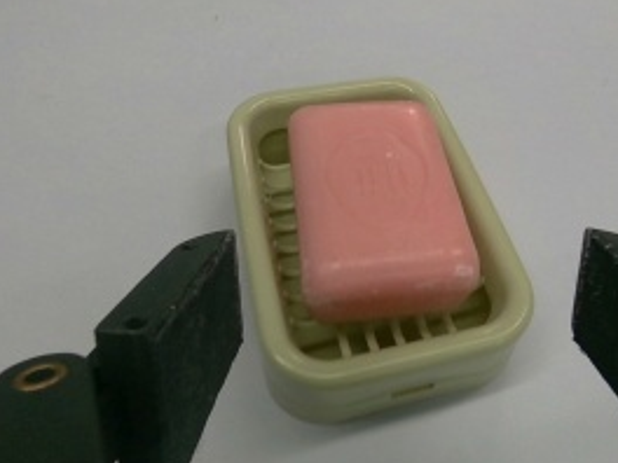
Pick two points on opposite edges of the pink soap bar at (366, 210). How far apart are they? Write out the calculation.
Real size ≈ 5.1 cm
Edges: (298, 216), (459, 202)
Apparent size = √((459 − 298)² + (216 − 202)²) = 162 px
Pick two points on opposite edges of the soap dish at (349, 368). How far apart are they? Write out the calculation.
Real size ≈ 8.4 cm
Edges: (248, 266), (499, 221)
Apparent size = √((499 − 248)² + (266 − 221)²) = 255 px
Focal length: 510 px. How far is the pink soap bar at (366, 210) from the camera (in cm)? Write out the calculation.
Depth = focal length × real size ÷ apparent size = 510 × 5.1 ÷ 162 = 16.1 cm
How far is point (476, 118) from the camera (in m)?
0.246
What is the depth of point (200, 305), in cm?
8.2
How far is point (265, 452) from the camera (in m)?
0.157
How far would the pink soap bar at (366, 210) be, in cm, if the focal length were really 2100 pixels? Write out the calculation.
Depth = focal length × real size ÷ apparent size = 2100 × 5.1 ÷ 162 = 66.1 cm
